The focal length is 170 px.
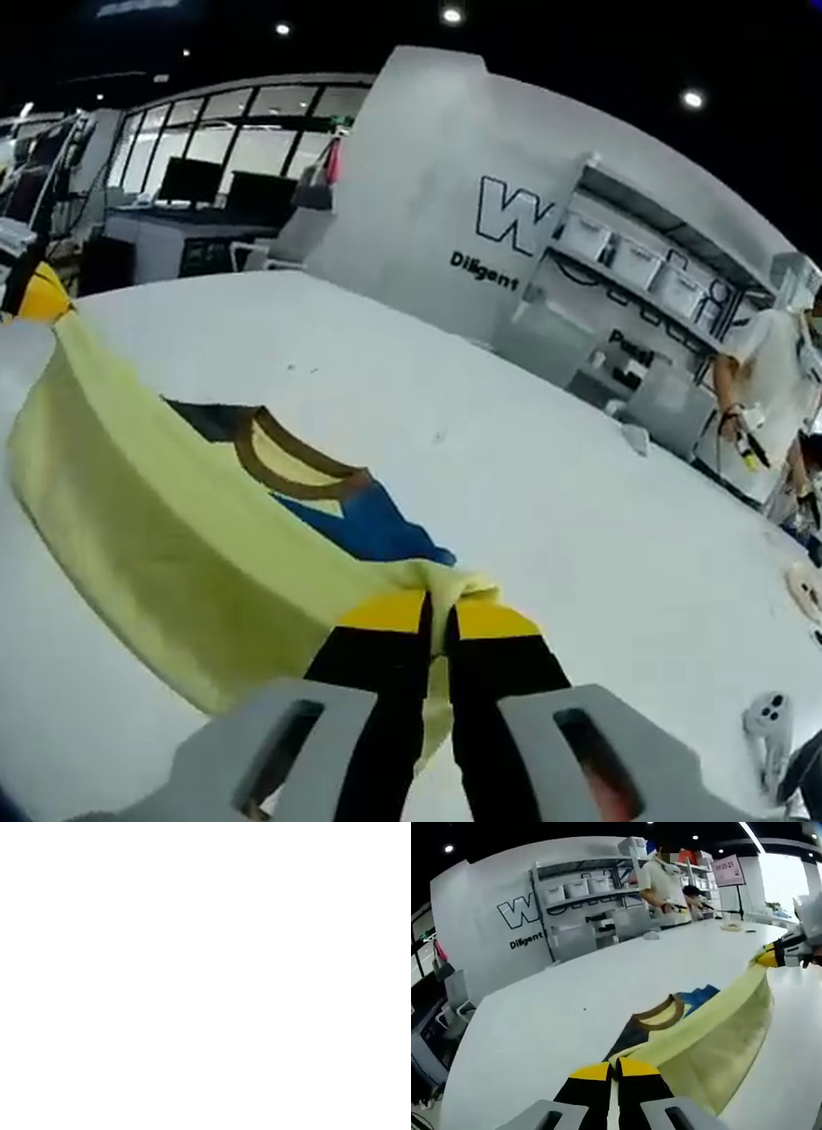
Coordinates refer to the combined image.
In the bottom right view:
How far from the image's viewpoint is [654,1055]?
121mm

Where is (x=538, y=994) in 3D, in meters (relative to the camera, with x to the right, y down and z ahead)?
(-0.310, 0.072, 0.606)

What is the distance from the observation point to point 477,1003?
1857 millimetres

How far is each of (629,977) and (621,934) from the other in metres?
1.723

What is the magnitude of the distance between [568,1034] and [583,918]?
8.536ft

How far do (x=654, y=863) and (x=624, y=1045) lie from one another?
5.184 feet

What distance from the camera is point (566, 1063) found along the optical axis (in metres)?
0.270

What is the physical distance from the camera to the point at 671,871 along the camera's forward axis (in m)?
1.242

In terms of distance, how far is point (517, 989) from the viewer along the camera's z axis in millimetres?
714

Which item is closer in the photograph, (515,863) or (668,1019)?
(668,1019)

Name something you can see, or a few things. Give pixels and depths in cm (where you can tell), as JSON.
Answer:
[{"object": "person", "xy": [662, 881], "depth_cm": 129.5}, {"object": "brown collar", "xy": [660, 1015], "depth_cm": 34.5}, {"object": "white table", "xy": [564, 994], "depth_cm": 55.2}, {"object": "pale yellow garment", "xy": [704, 1049]}]

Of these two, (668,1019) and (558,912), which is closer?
(668,1019)

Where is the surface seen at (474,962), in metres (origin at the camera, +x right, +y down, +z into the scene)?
(-2.079, -0.238, 1.775)

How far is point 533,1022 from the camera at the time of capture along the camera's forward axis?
42.2cm

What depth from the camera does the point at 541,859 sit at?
2.033 meters

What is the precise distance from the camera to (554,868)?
1.825 meters

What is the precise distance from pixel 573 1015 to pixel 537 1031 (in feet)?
0.358

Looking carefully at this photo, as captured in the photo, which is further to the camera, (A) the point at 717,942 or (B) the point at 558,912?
(B) the point at 558,912
